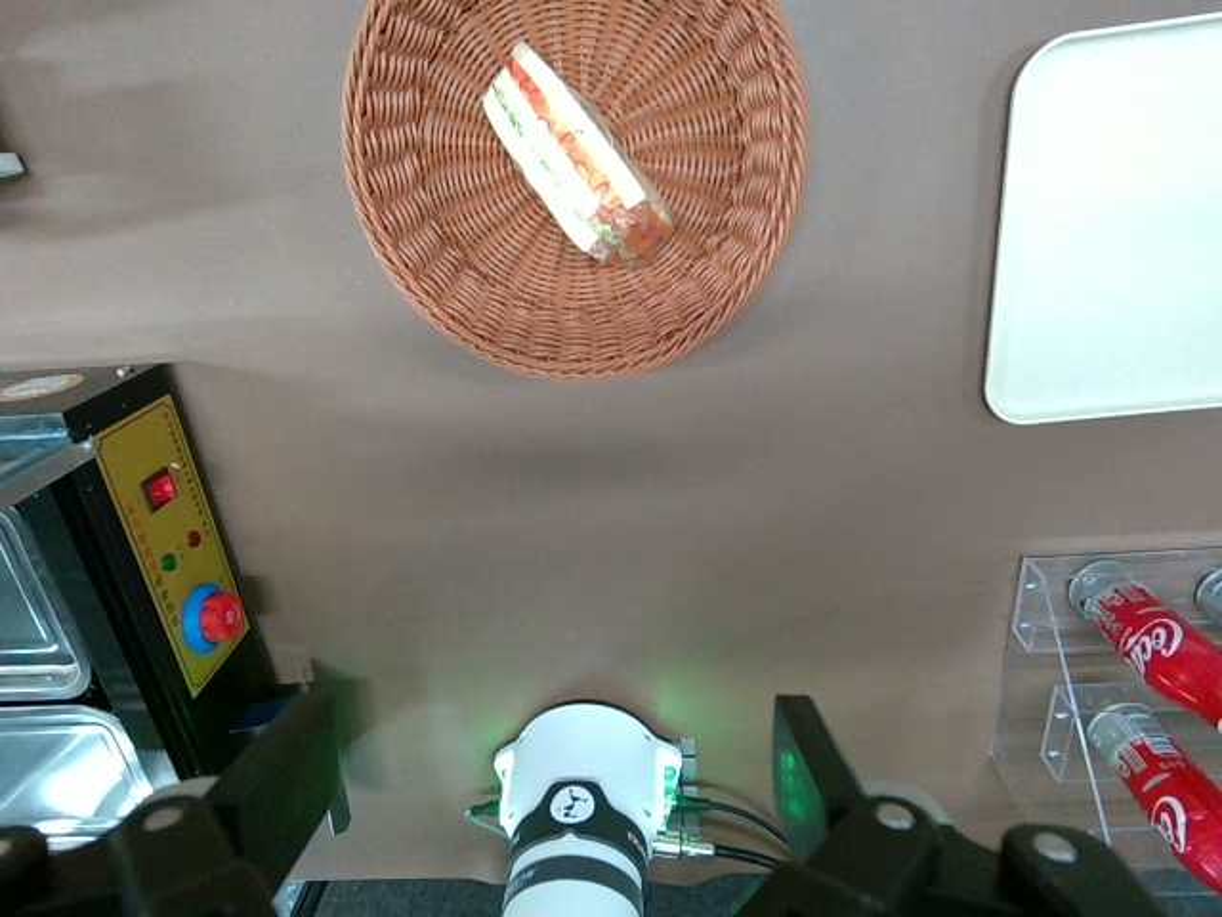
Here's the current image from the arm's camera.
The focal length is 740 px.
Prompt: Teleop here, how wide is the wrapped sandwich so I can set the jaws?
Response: 5.2 cm

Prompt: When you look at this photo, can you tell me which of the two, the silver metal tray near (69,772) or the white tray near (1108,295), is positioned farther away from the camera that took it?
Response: the silver metal tray

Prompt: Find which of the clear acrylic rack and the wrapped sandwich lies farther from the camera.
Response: the clear acrylic rack

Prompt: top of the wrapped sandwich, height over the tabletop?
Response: 12.7 cm

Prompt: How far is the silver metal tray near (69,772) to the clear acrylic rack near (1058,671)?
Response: 88.2 cm

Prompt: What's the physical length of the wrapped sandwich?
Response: 15.0 cm

